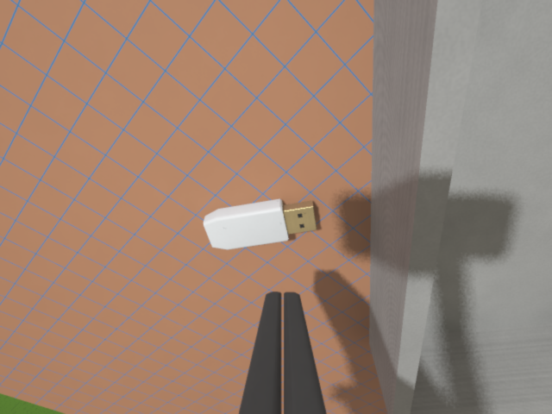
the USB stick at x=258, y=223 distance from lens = 5.1 in
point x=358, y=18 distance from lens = 3.8 in
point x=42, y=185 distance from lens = 5.0 in
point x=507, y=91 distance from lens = 4.2 in
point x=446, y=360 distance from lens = 6.6 in
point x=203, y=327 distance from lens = 7.1 in
